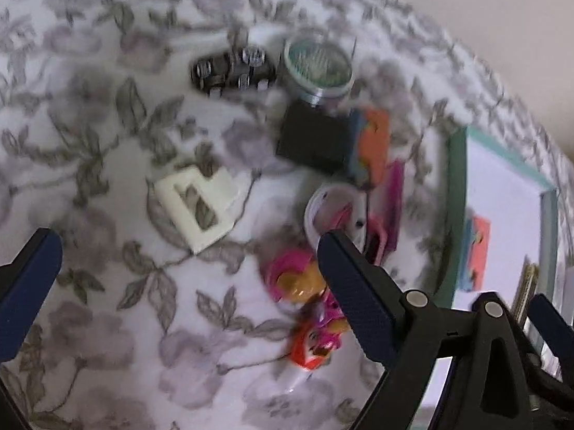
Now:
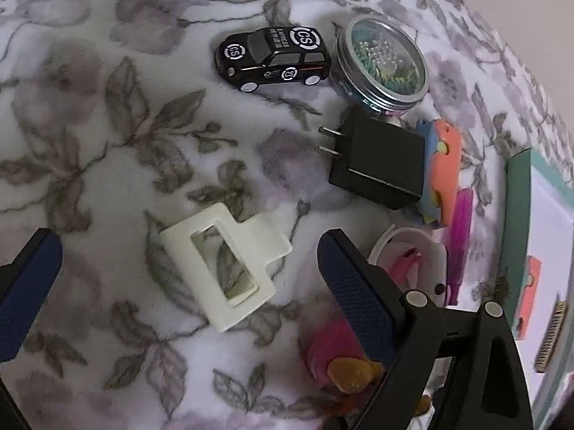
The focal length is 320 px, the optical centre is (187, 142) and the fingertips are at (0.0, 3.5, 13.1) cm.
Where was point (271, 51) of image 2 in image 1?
[229, 68]
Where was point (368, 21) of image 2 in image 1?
[306, 38]
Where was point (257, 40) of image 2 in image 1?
[219, 61]
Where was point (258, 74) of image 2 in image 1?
[221, 84]
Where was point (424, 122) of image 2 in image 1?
[356, 110]
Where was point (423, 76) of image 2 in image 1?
[350, 75]
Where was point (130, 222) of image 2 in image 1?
[135, 186]
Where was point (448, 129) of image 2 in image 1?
[376, 113]
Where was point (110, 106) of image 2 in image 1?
[120, 111]
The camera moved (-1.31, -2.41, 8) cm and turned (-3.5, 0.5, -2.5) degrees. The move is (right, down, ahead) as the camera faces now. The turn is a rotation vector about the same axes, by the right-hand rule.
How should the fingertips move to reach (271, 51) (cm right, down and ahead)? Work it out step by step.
Same point in image 1: (229, 68)
Lens distortion: too large to triangulate
Depth by eye ≈ 17.0 cm
Right of the camera ≈ 4.7 cm
Down from the camera ≈ -5.1 cm
Offset = (right, down, depth) - fingertips = (4.7, -5.1, 17.0) - (0.0, 3.5, 13.1) = (4.7, -8.6, 3.9) cm
Between the fingers? no
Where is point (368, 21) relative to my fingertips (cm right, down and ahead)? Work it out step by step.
Same point in image 1: (306, 38)
Lens distortion: too large to triangulate
Depth by eye ≈ 17.7 cm
Right of the camera ≈ 12.0 cm
Down from the camera ≈ -8.1 cm
Offset = (right, down, depth) - fingertips = (12.0, -8.1, 17.7) - (0.0, 3.5, 13.1) = (12.0, -11.6, 4.6) cm
Between the fingers? no
